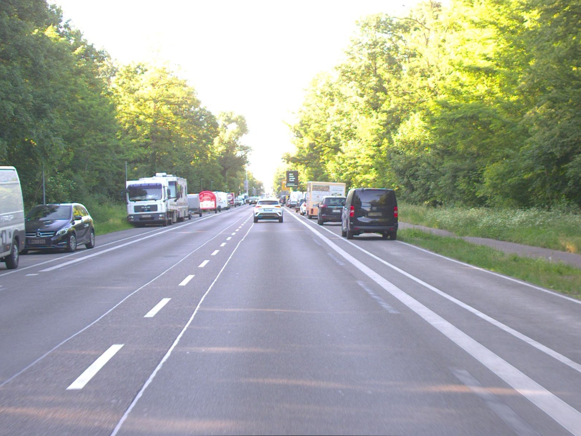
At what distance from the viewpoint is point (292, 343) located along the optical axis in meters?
12.9

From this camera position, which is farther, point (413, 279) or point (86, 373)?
point (413, 279)

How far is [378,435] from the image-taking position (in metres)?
8.10

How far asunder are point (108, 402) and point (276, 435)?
1.85 meters

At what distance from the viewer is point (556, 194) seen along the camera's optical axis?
4958 centimetres

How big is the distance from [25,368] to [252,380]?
2264 mm

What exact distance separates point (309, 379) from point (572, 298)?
9913mm

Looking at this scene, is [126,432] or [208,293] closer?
[126,432]

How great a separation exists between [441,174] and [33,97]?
1055 inches

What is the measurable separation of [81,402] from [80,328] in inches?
213

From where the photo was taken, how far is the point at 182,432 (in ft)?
26.5

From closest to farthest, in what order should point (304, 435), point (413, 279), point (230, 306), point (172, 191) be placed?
point (304, 435) < point (230, 306) < point (413, 279) < point (172, 191)

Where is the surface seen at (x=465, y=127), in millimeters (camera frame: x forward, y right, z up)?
(58115, 8186, 4210)

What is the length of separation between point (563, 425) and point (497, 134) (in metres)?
50.2

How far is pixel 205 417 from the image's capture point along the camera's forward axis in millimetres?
8556

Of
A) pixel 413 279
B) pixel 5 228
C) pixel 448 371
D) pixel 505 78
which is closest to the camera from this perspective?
pixel 448 371

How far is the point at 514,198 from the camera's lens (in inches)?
2038

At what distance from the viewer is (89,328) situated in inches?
575

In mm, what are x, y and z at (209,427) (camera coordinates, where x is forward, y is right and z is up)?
(8210, -534, -1369)

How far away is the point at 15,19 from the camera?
49.6m

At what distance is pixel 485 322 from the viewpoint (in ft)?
50.5

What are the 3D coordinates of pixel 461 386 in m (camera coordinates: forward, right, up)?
(10.04, 1.38, -1.35)

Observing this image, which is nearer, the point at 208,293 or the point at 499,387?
the point at 499,387
